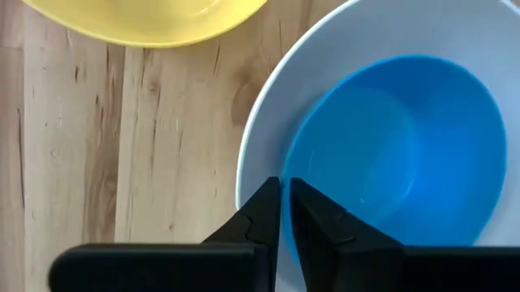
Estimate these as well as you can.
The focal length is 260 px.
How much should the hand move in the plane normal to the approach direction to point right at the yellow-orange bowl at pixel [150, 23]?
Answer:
Left by 2.5 in and up by 2.7 in.
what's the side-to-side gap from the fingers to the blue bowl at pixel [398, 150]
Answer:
Right by 2.6 in.
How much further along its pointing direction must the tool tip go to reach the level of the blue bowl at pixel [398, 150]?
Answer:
1.7 in.
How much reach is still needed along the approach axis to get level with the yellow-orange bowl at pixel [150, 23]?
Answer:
1.6 in.
